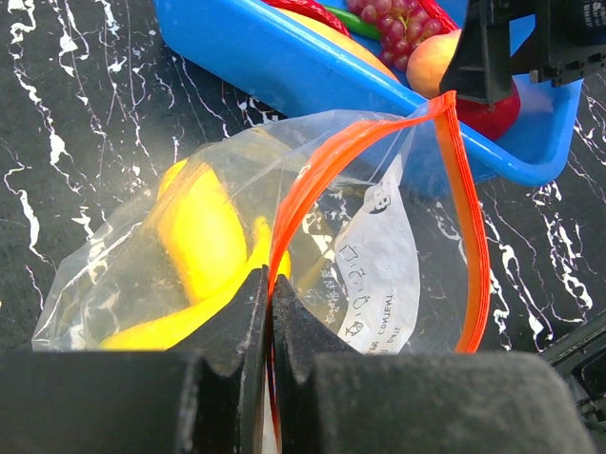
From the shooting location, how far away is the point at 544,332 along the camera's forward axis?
43.3 centimetres

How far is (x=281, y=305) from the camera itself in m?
0.111

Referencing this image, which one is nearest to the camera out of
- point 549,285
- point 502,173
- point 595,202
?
point 502,173

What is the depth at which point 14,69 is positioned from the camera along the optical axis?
0.345 m

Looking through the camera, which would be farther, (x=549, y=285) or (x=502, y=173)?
(x=549, y=285)

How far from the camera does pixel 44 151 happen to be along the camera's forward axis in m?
0.331

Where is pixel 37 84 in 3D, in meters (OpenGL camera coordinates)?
(-0.235, 0.127, -0.347)

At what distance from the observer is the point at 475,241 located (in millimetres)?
202

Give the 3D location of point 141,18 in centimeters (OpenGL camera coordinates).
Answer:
(-16.2, 21.0, -40.3)

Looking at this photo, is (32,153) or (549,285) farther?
(549,285)

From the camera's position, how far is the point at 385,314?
211mm

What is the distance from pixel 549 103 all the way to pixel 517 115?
2.7 centimetres

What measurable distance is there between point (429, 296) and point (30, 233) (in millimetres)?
352

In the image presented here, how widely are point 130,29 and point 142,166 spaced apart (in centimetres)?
14.9

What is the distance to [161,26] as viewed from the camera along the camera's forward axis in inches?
14.47

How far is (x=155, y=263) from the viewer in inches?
12.29

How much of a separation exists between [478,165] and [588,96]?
0.376 metres
